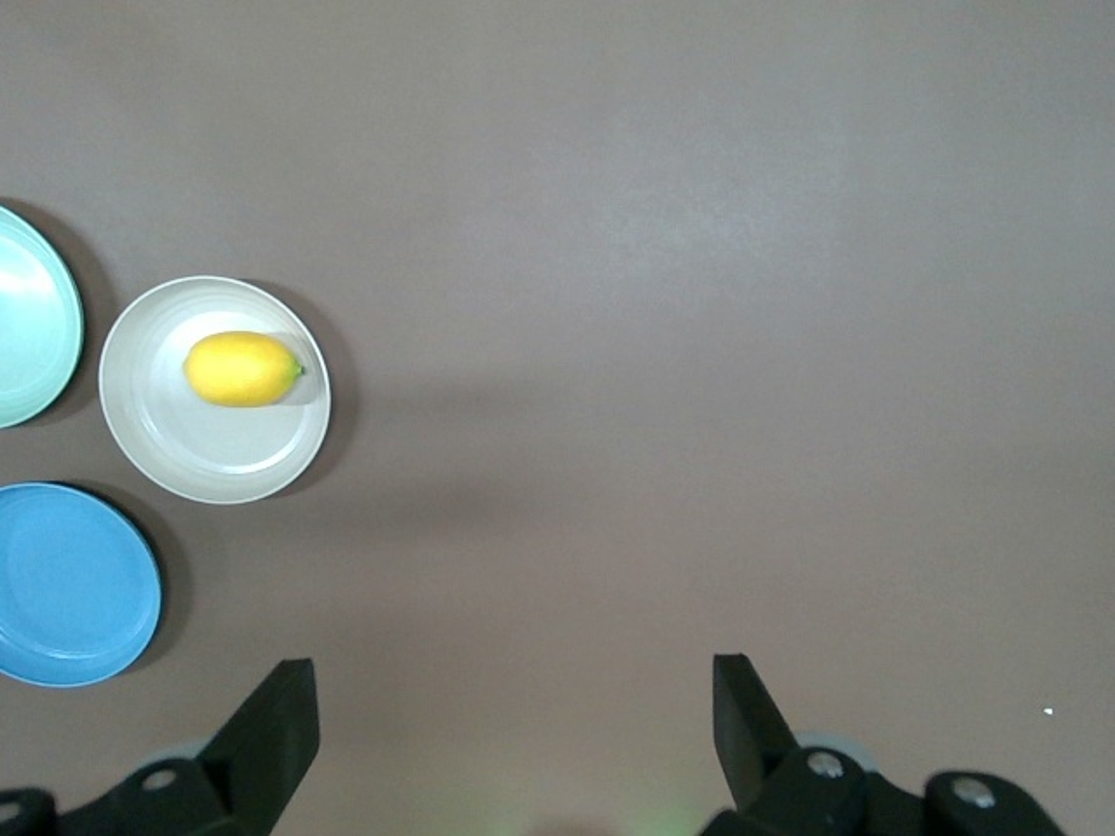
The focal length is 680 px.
The distance of the blue plate at x=70, y=584 from the yellow lemon at x=244, y=370 is about 12.0 inches.
The true width of the yellow lemon is 2.4 inches.
In camera coordinates, the beige-pink plate at x=218, y=457 has a depth of 24.0 inches.
